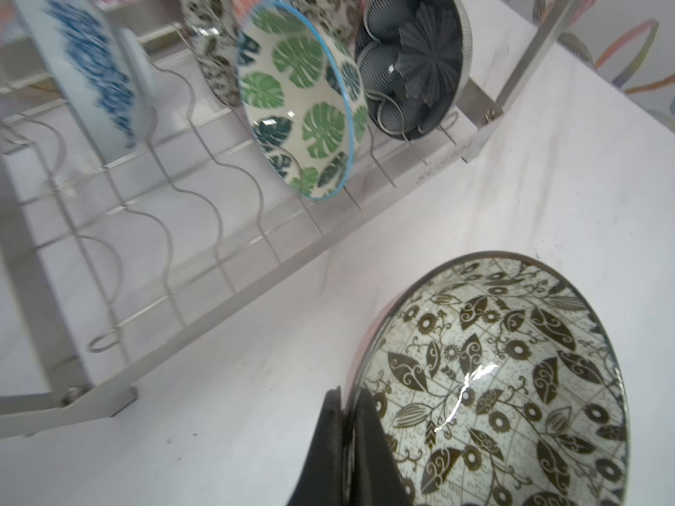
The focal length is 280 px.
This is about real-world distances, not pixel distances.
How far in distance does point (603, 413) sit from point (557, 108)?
0.358 metres

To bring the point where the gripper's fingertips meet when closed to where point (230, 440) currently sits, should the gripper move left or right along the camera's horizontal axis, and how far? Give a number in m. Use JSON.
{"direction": "left", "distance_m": 0.082}

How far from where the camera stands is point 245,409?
0.223 metres

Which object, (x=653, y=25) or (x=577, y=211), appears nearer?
(x=577, y=211)

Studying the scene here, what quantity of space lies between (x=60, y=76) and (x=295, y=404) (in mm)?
252

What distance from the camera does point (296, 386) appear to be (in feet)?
0.752

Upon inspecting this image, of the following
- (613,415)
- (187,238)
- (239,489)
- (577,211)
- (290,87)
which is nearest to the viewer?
(613,415)

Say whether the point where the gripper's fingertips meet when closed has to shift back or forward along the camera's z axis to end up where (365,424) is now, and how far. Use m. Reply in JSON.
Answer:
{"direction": "back", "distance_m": 0.017}

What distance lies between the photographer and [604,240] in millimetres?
282

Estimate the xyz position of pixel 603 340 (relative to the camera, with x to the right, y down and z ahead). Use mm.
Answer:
(107, 33, 111)

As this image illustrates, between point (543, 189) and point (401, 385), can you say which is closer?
point (401, 385)

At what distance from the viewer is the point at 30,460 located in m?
0.212

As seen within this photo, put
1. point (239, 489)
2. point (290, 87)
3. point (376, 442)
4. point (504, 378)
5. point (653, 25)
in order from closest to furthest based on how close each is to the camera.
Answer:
point (376, 442), point (504, 378), point (239, 489), point (290, 87), point (653, 25)

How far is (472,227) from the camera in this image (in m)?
0.281

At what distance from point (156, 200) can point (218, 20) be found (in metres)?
0.176

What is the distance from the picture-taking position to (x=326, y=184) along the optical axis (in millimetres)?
228

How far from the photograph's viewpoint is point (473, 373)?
145 mm

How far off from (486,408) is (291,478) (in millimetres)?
150

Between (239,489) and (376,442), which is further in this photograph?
(239,489)

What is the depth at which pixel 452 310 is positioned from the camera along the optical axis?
0.451 ft

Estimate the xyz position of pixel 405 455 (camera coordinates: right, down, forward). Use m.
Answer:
(0.031, 0.086, 0.131)

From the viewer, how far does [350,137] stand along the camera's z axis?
0.175 metres

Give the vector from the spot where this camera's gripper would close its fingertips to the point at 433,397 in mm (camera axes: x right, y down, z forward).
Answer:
(45, 19, 47)

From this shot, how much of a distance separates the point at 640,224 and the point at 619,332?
0.120 meters

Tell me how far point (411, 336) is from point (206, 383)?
0.574 ft

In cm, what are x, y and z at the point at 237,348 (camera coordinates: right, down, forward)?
(-8.1, 7.2, 23.8)

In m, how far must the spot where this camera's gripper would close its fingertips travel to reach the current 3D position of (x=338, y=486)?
0.034
